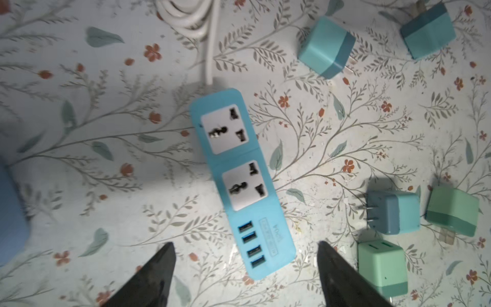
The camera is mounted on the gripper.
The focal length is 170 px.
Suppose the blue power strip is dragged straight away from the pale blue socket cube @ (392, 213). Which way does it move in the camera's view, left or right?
Left

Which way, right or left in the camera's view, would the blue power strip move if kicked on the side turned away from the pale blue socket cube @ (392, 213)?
Right

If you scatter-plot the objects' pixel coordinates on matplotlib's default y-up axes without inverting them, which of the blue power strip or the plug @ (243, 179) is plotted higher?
The plug

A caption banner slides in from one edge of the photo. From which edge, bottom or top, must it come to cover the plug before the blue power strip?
Bottom

